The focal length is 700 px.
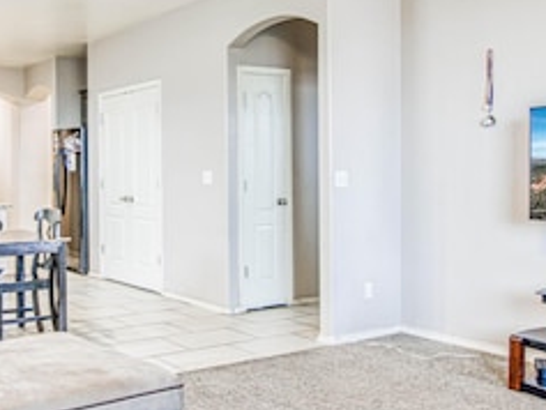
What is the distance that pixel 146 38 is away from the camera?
6.89 metres

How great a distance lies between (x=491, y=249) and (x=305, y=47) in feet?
8.73

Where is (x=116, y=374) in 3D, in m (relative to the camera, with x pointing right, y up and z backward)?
(-0.59, -0.63, -2.55)

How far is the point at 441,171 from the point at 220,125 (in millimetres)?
1821

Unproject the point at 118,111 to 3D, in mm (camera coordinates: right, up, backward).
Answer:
(-1692, 1011, -7356)

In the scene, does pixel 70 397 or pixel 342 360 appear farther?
pixel 342 360

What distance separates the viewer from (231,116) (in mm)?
5907

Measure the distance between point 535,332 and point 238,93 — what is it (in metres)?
2.98

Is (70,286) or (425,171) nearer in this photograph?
(425,171)

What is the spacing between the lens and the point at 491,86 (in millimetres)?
4897

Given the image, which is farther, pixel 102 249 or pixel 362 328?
pixel 102 249

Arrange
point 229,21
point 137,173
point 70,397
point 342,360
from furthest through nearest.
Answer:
point 137,173 > point 229,21 > point 342,360 > point 70,397

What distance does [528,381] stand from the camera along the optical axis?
424 cm

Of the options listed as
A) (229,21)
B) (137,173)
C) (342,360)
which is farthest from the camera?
(137,173)

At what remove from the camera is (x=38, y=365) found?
258 cm

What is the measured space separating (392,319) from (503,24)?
220cm

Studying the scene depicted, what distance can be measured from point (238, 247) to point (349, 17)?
2.14 m

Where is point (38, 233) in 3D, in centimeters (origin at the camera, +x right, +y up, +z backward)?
(-173, -21, -489)

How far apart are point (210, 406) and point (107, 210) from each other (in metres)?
4.45

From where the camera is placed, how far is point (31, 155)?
10067mm

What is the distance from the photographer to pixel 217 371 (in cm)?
431

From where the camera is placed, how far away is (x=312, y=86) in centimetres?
660

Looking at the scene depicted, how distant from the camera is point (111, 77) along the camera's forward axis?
24.4 ft
